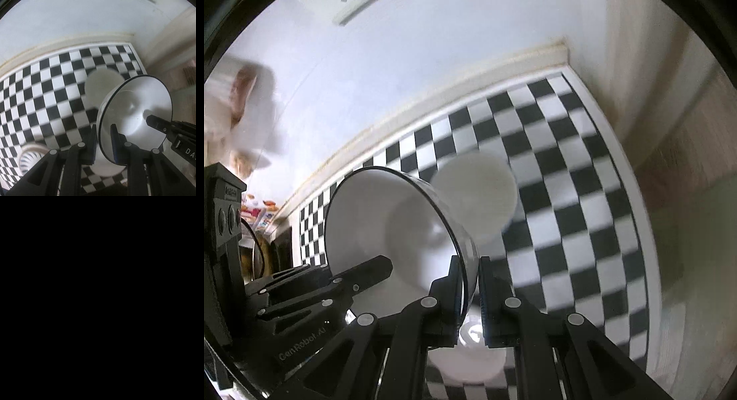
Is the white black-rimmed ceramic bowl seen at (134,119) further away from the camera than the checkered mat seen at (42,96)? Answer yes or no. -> no
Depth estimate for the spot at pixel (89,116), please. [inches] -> 10.8 inches
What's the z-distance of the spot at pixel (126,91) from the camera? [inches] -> 5.8 inches
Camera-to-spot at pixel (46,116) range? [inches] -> 9.6 inches
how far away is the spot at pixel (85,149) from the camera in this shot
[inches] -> 2.8 inches
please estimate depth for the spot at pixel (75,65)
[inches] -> 11.6 inches
